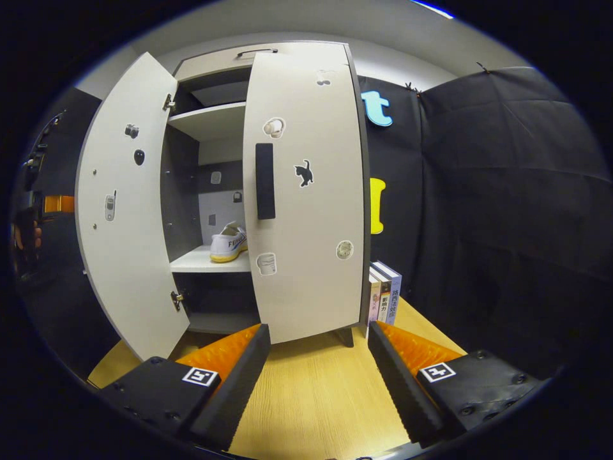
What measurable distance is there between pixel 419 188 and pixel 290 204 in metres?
0.922

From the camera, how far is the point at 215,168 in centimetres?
65.5

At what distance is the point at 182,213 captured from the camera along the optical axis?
0.539 m

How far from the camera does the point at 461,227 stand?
0.778 m

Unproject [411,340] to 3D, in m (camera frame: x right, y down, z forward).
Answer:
(0.064, 0.077, 0.096)

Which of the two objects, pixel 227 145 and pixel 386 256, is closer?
pixel 227 145

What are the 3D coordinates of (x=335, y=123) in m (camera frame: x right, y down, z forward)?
(0.061, -0.265, 0.388)

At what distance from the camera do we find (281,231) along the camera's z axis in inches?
15.72

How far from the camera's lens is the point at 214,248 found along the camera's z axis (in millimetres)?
457

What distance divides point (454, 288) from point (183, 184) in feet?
4.144

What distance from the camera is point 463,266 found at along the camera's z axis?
757 millimetres

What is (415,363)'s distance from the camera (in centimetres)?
7.2

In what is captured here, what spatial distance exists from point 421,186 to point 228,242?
1.046m

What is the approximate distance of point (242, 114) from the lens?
0.466 metres

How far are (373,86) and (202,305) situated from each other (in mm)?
1453

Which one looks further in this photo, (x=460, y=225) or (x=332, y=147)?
(x=460, y=225)

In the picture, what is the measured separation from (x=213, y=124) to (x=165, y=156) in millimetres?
187

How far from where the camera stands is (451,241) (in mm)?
839

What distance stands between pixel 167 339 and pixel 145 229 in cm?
28.9

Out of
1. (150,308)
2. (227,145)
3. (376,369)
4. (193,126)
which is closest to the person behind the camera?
(150,308)

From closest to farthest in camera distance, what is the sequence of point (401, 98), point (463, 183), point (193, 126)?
point (193, 126) → point (463, 183) → point (401, 98)

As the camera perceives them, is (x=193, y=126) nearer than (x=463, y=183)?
Yes

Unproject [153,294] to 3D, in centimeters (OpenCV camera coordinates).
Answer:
(-33.8, 15.7, 33.1)
